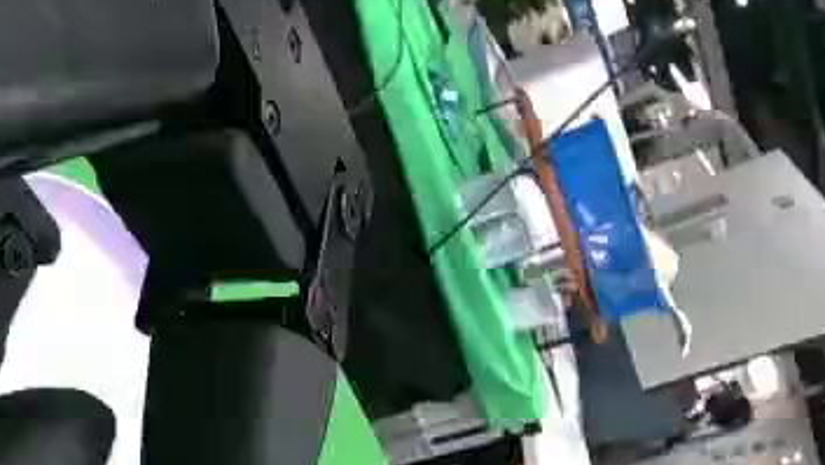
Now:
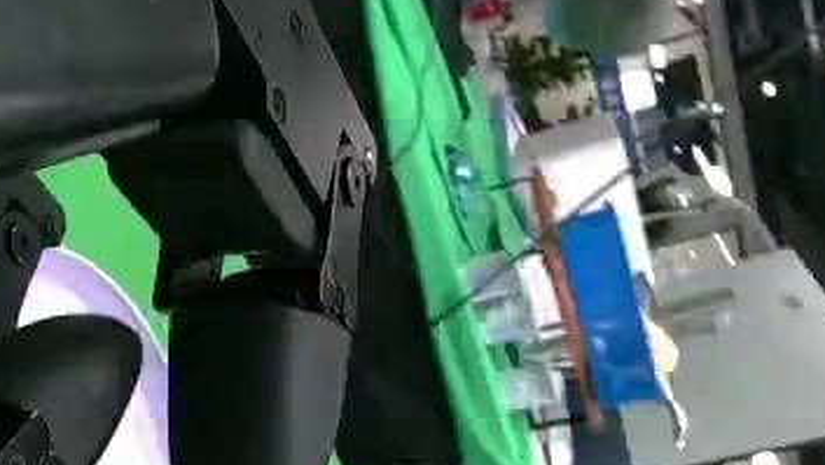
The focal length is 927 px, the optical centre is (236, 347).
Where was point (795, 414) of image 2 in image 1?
[795, 313]
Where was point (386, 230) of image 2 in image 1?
[377, 160]
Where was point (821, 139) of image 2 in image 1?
[798, 44]
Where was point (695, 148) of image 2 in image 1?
[671, 66]
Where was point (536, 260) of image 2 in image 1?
[528, 179]
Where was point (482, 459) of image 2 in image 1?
[491, 381]
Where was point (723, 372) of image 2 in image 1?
[721, 279]
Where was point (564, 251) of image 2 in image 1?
[555, 167]
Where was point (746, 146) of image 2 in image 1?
[723, 57]
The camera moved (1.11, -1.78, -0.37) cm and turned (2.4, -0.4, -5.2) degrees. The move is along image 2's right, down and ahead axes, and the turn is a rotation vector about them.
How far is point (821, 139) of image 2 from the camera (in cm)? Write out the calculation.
In image 1: (798, 44)
Lens distortion: too large to triangulate
Depth ≈ 493.5 cm
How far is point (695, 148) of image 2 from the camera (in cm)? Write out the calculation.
In image 1: (671, 66)
Lens distortion: small
With the camera's turn undone = (671, 66) rotated by (-2.4, 0.4, 5.2) degrees = (696, 147)
Parallax in x = 696 - 695 = 1 px, too small to triangulate
Depth ≈ 514.1 cm
